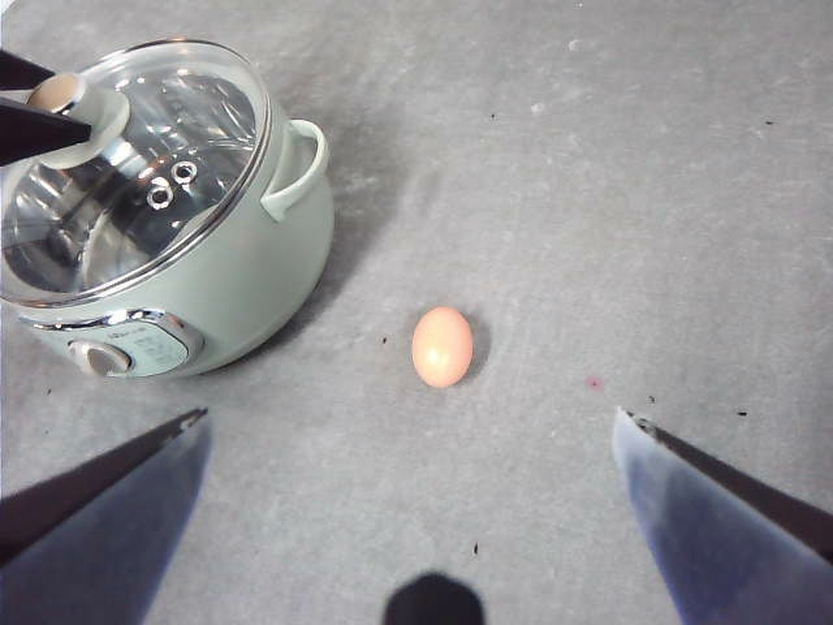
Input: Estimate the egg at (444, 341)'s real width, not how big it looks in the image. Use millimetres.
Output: ~42 millimetres
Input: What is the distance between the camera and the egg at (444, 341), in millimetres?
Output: ~396 millimetres
